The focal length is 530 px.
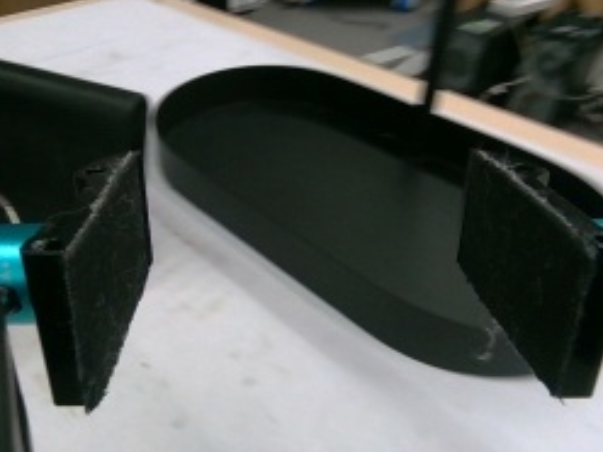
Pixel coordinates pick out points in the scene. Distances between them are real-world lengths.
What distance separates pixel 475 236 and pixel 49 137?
18.5cm

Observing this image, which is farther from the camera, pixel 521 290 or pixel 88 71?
pixel 88 71

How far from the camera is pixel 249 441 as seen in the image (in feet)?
0.646

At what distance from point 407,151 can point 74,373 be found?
0.314 metres

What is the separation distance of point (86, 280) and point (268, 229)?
18.3cm

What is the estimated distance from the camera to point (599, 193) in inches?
11.31

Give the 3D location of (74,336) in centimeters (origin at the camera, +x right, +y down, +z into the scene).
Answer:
(-3.3, 1.6, 7.4)

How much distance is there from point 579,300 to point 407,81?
439mm

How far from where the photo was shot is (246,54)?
50.4cm

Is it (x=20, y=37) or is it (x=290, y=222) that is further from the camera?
(x=20, y=37)

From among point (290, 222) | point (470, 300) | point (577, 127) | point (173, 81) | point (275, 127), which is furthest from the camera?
point (577, 127)

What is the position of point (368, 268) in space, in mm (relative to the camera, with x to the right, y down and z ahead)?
(34, 22, 275)

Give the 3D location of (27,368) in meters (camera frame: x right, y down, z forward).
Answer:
(-0.115, 0.060, 0.214)

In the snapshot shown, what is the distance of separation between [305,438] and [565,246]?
0.476ft

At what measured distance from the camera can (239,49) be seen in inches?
20.11

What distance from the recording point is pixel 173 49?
50.8 cm

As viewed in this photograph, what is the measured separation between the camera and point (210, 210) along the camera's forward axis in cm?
29.4

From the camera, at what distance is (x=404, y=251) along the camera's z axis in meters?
0.287

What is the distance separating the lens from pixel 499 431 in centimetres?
20.8

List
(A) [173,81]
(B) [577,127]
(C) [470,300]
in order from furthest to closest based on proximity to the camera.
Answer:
(B) [577,127] → (A) [173,81] → (C) [470,300]

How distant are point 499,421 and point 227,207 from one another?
159 millimetres

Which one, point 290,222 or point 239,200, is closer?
point 239,200

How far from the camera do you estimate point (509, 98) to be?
1.662 meters
